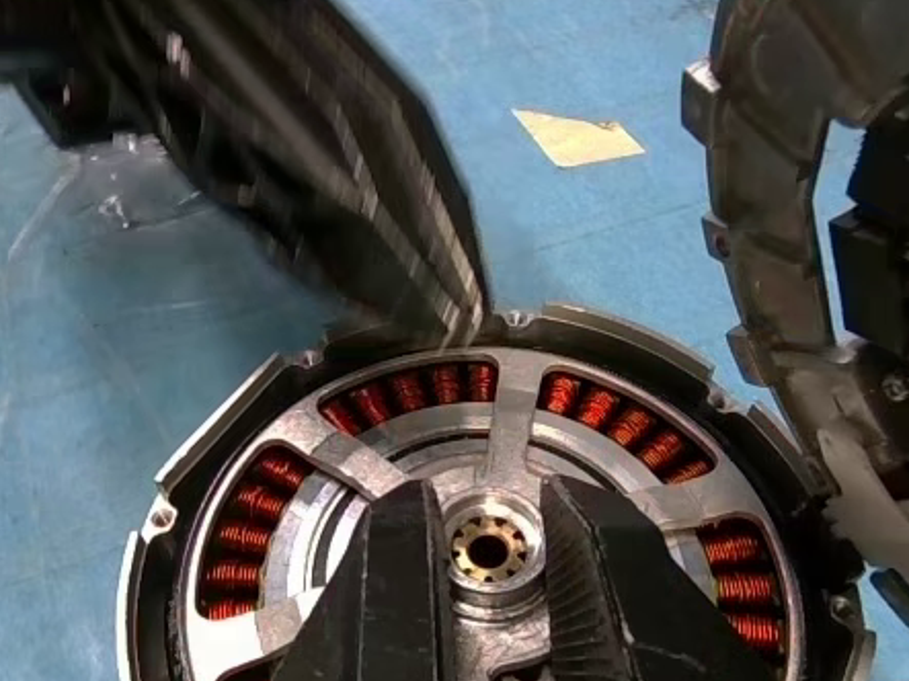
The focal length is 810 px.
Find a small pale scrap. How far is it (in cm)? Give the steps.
Position in the image: (573, 142)
Edges: (535, 137), (643, 151)
Apparent size = sqrt((643 - 535)^2 + (151 - 137)^2) = 109 px
Actual size: about 2.8 cm
Depth = focal length * actual size / apparent size = 810 * 2.8 / 109 = 20.8 cm
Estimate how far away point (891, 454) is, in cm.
8.6
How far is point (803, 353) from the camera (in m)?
0.087
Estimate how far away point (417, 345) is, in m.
0.118
